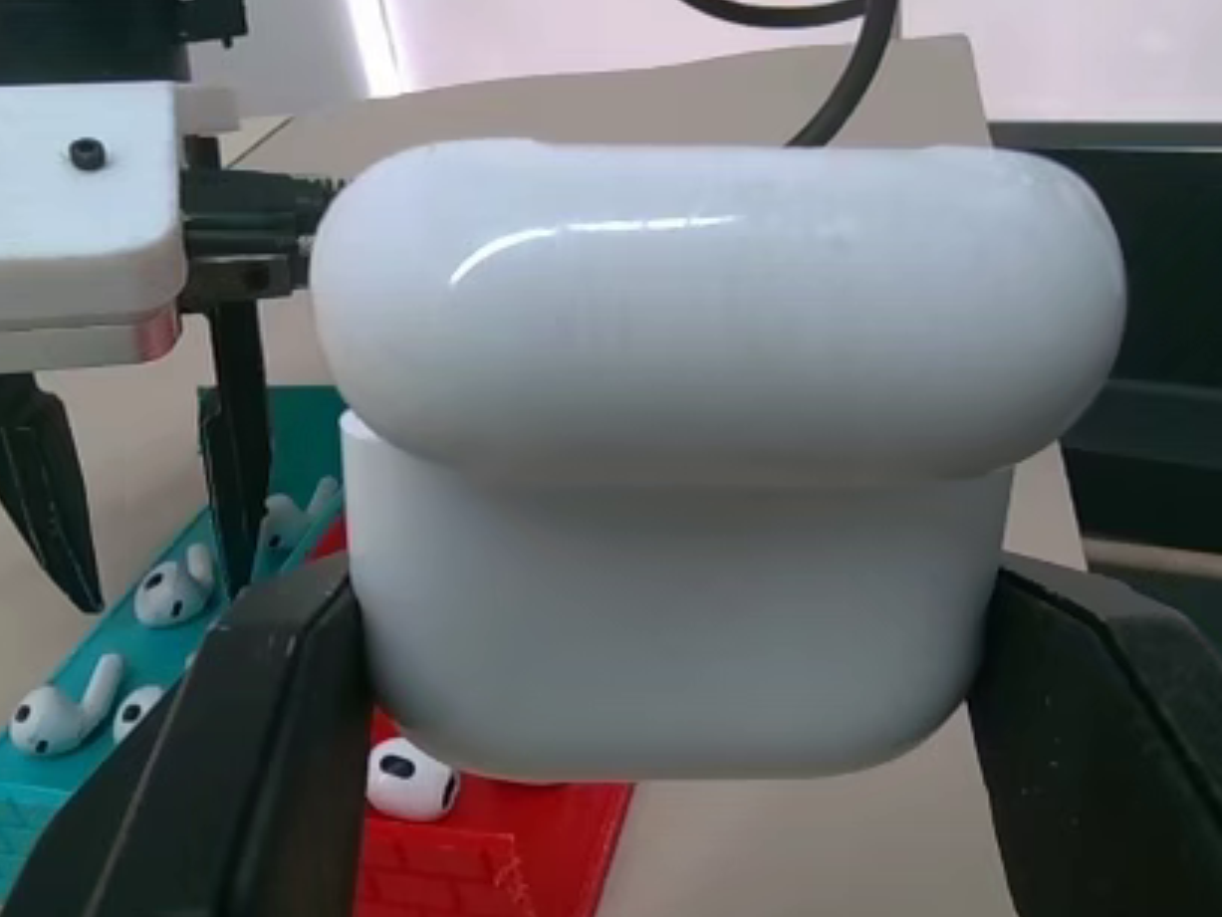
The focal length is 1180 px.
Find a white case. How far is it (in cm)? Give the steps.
Location: (712, 476)
Endpoints: (345, 458), (1014, 467)
Span in the image = sqrt((1014 - 345)^2 + (467 - 458)^2) = 669 px
Physical span ≈ 4.5 cm
Depth = focal length * physical span / span in the image = 1180 * 4.5 / 669 = 7.9 cm
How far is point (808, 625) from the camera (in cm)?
8.5
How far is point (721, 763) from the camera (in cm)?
9.0
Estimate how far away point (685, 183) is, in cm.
6.8
